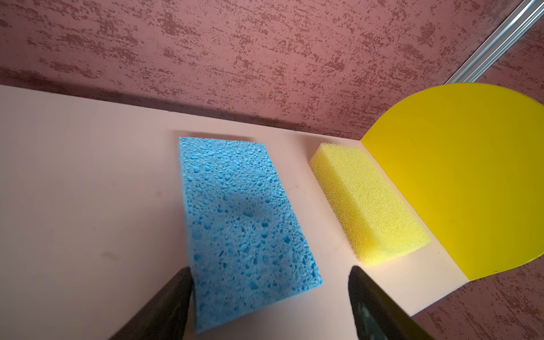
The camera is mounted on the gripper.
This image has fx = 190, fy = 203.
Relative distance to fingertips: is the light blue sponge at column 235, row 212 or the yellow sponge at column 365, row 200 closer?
The answer is the light blue sponge.
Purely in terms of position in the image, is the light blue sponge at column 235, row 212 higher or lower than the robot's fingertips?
In the image, the light blue sponge at column 235, row 212 appears higher than the robot's fingertips.
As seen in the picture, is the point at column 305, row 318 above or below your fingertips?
The point at column 305, row 318 appears below the fingertips in the picture.
